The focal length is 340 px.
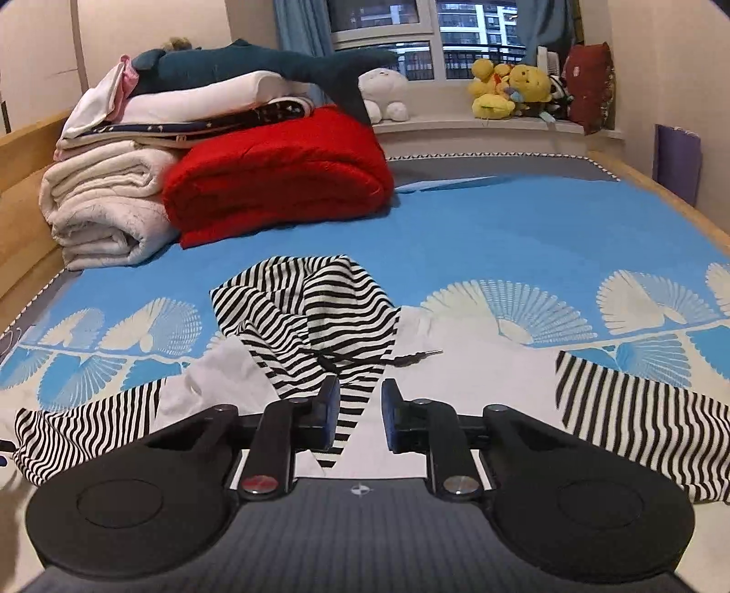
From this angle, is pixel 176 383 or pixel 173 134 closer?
pixel 176 383

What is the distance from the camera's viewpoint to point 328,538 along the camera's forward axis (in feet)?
0.148

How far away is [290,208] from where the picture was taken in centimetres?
80.7

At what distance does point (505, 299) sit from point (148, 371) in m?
0.581

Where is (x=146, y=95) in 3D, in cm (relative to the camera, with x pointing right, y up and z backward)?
(-64.5, 64.6, -74.9)

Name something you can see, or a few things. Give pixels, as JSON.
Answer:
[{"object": "window", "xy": [429, 36]}]

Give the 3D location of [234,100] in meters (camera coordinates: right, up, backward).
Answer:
(-0.318, 0.528, -0.722)

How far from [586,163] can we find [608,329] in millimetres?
1051

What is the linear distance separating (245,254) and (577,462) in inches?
30.34

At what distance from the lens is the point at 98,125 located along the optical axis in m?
0.725

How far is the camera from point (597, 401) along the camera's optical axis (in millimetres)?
319

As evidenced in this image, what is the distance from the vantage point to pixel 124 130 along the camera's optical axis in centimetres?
73.0

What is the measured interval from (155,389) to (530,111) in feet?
5.189

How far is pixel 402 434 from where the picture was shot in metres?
0.090

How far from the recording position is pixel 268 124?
775 millimetres

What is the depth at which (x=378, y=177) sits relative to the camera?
0.788 metres

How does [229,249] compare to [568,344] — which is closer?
[568,344]

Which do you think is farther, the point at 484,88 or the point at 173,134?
the point at 484,88
